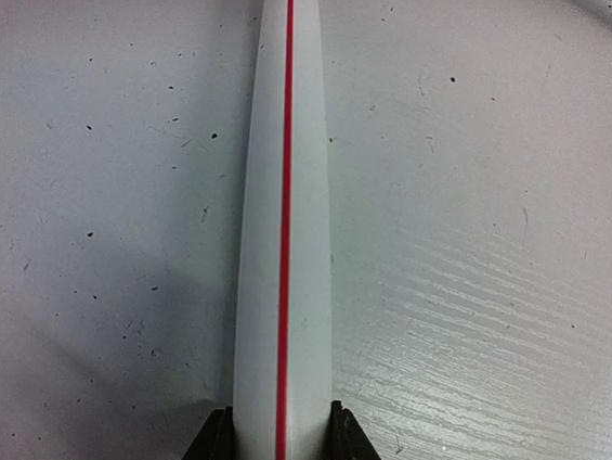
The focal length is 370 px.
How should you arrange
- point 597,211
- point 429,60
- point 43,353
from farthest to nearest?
point 429,60, point 597,211, point 43,353

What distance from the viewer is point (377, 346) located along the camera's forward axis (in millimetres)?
105

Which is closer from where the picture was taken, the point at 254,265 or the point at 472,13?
the point at 254,265

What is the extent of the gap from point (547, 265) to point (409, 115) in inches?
3.10

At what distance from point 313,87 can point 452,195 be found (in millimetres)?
67

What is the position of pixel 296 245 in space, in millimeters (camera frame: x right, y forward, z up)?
(-3, 108, -5)

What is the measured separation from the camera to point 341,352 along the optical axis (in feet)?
0.342

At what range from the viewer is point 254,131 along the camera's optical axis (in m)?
0.127

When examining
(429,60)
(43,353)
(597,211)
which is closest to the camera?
(43,353)

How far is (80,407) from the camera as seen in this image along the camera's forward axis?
0.302 feet

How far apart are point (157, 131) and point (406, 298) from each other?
0.356 ft

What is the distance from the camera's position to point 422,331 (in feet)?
0.352

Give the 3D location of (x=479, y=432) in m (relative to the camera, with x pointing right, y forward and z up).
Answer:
(0.055, 0.095, -0.063)

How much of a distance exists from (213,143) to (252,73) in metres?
0.039

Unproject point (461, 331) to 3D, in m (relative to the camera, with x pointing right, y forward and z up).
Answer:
(0.050, 0.107, -0.032)

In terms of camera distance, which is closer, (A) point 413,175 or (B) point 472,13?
(A) point 413,175

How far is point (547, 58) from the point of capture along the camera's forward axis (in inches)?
6.47

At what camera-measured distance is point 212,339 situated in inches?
4.08

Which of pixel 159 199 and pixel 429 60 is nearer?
pixel 159 199

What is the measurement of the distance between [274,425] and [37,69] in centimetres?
20.2

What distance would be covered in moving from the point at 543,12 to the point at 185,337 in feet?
0.919

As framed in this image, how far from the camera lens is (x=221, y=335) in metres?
0.104

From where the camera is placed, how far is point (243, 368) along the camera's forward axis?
9.4cm
